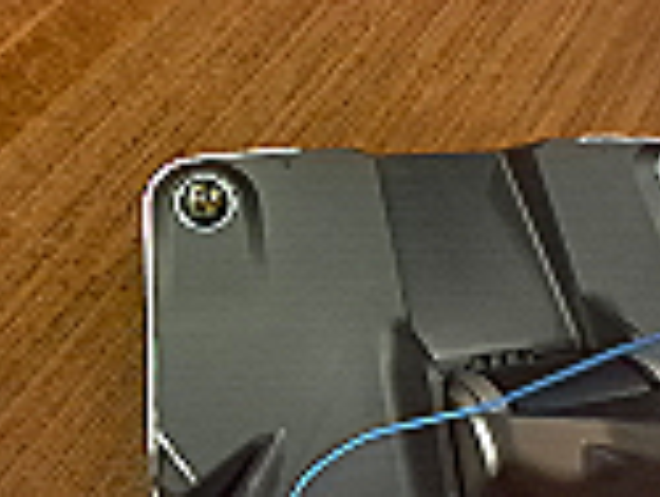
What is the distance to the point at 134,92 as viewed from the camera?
2.471 ft

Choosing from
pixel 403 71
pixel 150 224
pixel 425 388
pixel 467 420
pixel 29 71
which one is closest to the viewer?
pixel 467 420

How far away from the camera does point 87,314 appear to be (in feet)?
2.205

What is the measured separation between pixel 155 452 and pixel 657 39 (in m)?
1.196

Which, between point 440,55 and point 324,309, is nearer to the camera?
point 324,309

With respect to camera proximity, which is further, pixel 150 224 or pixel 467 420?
pixel 150 224

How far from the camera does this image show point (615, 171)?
1.782ft

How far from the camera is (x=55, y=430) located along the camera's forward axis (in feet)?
2.092

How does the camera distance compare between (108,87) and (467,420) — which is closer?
(467,420)

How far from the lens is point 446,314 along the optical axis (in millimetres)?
470

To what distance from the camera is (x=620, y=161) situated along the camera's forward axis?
55.0 cm

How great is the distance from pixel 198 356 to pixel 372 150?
1.671 feet

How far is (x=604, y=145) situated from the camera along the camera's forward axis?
21.73 inches

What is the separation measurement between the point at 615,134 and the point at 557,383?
0.754 m

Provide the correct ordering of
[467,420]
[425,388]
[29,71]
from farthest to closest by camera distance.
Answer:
[29,71] → [425,388] → [467,420]

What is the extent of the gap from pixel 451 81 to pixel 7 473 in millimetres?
891

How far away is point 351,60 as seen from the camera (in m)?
0.835

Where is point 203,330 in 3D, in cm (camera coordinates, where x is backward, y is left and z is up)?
(-41.1, 10.7, -6.9)

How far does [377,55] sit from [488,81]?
216mm

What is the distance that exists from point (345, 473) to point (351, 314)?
12.8cm

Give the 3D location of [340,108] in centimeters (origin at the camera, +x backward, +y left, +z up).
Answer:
(-81.1, -1.8, 23.7)

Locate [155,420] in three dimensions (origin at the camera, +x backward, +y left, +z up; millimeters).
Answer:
(-383, 136, -135)

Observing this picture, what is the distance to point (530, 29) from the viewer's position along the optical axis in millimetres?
929
